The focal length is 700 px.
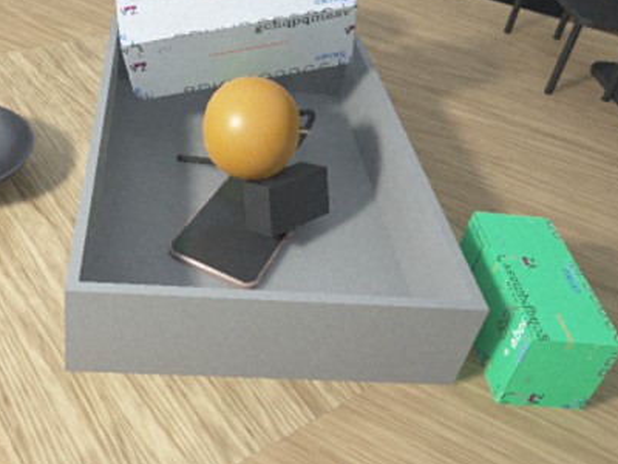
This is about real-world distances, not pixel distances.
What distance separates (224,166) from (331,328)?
0.494 ft

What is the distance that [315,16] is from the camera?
22.93 inches

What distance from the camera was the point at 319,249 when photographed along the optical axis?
0.58 meters

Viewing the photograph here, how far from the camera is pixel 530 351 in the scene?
1.550 feet

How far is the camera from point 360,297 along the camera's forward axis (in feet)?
1.47

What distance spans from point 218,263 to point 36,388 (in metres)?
0.16

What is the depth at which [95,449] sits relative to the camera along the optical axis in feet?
1.36

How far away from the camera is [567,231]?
0.67m

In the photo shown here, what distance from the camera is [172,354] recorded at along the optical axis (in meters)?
0.45

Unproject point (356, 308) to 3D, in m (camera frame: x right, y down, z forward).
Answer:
(0.027, 0.046, 0.445)

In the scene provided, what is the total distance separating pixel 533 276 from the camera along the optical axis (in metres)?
0.51

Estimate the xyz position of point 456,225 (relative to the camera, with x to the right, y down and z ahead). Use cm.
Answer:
(12.8, -0.8, 64.7)

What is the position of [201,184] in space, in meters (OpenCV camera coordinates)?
(-0.095, -0.041, 0.613)

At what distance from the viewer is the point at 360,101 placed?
0.70 meters
